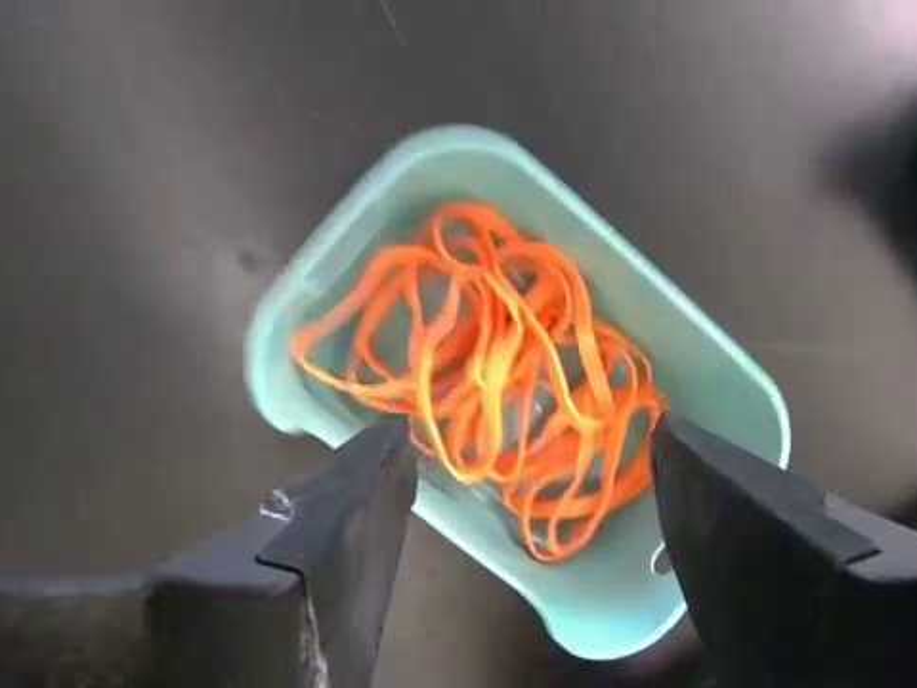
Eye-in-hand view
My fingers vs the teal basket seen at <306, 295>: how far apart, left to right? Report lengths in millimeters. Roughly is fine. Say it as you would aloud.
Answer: sixty-five millimetres to the left
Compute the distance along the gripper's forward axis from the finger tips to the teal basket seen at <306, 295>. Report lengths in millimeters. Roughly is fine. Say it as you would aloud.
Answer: eighty-seven millimetres
